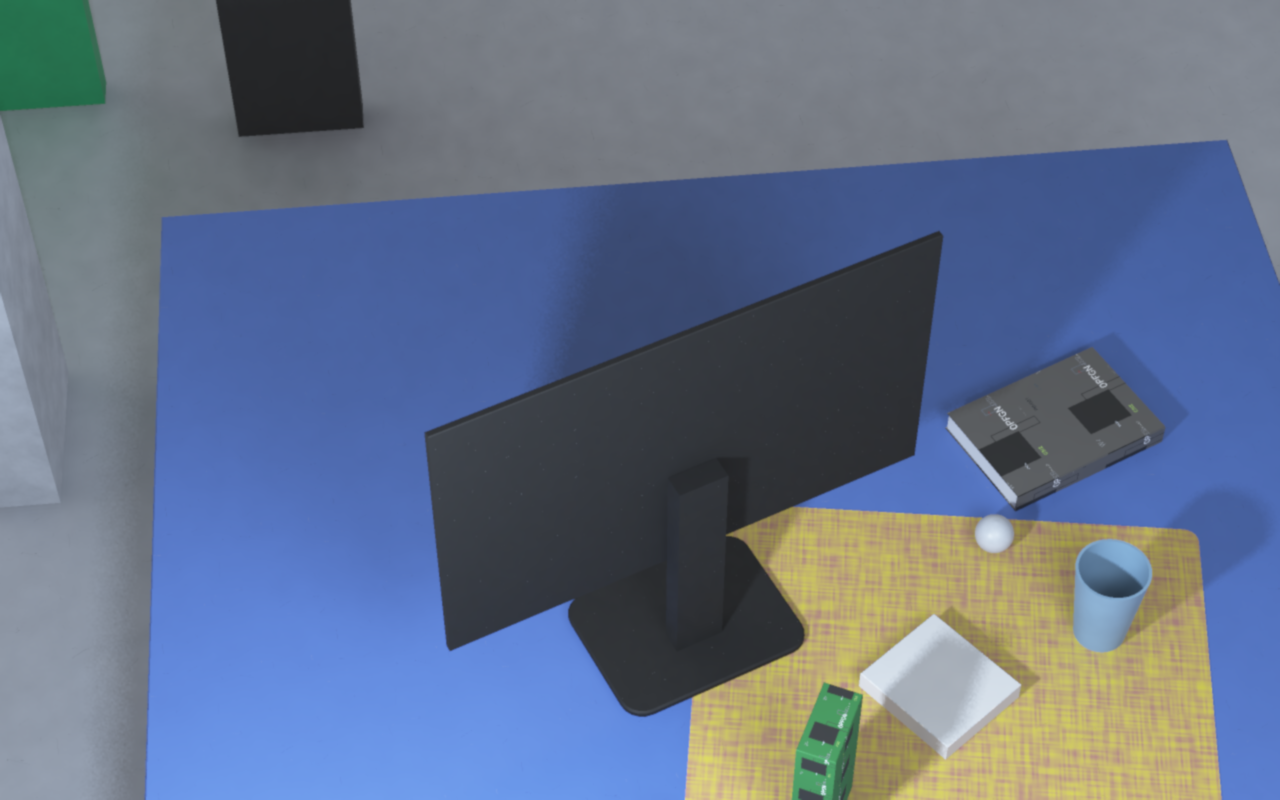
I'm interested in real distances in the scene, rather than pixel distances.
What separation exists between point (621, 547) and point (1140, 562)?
0.557 meters

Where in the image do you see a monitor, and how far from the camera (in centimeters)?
[681,477], 249.7 centimeters

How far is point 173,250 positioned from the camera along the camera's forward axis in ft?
10.129

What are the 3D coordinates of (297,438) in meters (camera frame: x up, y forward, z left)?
(-0.044, 2.894, 0.395)

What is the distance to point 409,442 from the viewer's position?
2.890 m

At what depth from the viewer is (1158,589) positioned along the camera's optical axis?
275.3cm

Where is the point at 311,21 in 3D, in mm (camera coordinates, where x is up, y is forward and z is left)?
(625, 4148, 542)

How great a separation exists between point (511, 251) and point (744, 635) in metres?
0.641

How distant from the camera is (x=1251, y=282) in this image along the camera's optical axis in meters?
3.051

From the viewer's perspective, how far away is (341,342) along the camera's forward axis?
117.69 inches

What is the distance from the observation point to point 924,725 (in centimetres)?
261.0

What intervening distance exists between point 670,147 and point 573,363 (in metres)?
1.409

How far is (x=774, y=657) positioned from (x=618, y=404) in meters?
0.444

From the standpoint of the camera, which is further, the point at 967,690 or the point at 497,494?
the point at 967,690

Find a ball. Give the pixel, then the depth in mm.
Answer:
[994,533], 2755 mm

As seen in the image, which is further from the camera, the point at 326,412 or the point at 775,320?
the point at 326,412

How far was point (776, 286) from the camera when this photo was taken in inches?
119.98

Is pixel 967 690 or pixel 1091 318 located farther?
pixel 1091 318

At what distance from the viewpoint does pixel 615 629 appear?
2.707 m
